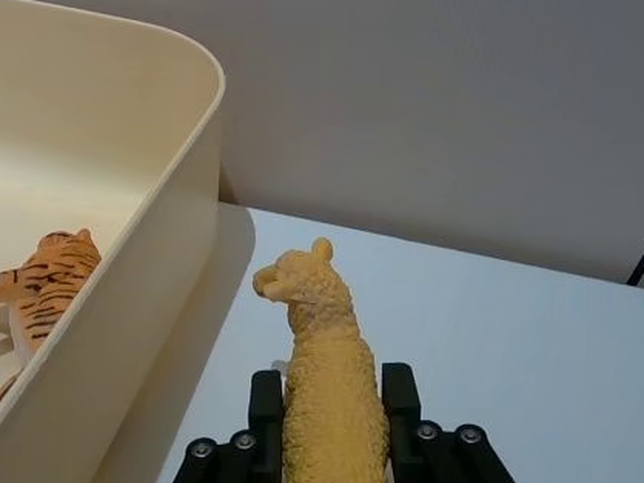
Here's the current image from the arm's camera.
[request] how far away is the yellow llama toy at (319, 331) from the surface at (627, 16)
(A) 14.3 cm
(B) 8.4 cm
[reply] A
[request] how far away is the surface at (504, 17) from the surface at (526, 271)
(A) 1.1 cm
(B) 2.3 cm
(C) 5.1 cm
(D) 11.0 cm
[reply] D
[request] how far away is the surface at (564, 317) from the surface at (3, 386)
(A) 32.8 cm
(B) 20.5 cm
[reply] B
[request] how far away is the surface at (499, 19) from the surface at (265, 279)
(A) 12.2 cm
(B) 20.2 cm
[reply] A
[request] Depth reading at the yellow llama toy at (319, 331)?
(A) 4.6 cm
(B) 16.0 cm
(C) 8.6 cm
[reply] B
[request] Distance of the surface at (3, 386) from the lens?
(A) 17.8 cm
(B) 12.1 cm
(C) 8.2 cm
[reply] A
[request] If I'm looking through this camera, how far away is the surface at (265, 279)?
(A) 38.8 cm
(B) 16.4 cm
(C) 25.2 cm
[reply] B
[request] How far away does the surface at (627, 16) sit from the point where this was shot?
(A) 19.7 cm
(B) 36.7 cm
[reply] A
